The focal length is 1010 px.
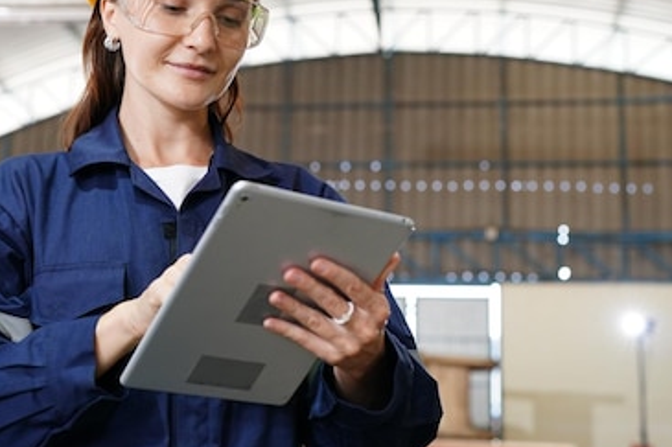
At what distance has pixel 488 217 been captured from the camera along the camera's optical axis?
2254 cm

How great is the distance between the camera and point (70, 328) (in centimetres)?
164

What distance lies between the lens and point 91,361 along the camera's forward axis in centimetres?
161

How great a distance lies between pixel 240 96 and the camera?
7.89 ft

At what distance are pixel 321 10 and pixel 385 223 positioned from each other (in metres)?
21.6

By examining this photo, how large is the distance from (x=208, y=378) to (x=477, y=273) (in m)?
20.9

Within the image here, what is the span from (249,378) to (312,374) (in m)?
0.21

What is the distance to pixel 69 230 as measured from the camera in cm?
186

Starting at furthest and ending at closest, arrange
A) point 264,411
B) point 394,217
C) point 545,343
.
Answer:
point 545,343, point 264,411, point 394,217

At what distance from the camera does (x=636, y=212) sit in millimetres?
22418

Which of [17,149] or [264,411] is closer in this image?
[264,411]

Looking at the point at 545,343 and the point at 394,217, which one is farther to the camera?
the point at 545,343

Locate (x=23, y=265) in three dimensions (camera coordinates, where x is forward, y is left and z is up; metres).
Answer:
(1.86, 0.59, -0.08)

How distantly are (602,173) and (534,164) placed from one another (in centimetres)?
145

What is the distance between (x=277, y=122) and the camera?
77.0 feet

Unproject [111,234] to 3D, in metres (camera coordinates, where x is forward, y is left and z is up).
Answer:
(1.86, 0.42, -0.02)

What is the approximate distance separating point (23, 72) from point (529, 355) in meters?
12.5

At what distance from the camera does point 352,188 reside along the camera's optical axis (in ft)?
75.4

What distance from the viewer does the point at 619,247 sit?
73.1 feet

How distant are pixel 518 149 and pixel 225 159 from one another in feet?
69.8

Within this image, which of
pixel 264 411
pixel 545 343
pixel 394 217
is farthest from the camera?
pixel 545 343

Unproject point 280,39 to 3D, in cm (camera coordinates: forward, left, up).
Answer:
(2347, 129, 430)
